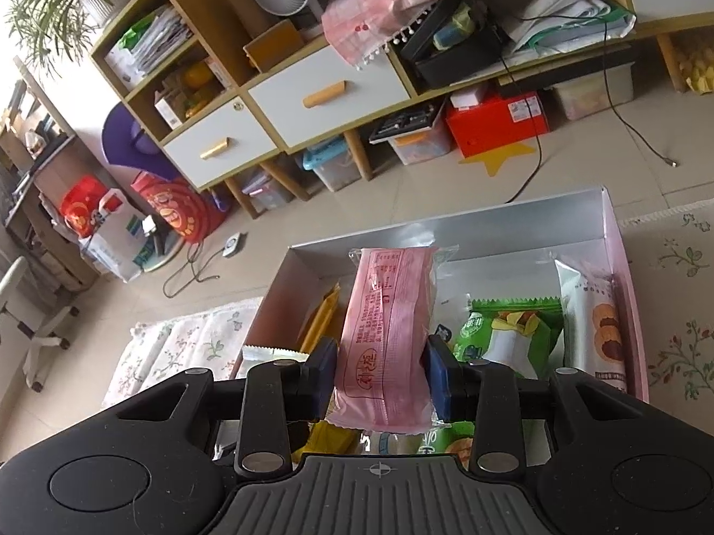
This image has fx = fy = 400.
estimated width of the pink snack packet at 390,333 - 2.9 cm.
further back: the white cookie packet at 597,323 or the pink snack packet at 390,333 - The white cookie packet.
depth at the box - 19.4 cm.
